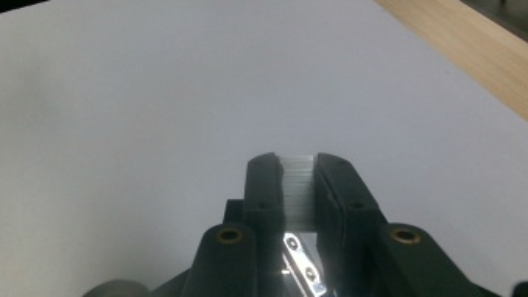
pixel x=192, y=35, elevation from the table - 0.0 inches
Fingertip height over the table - 3.4 inches
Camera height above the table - 7.3 inches
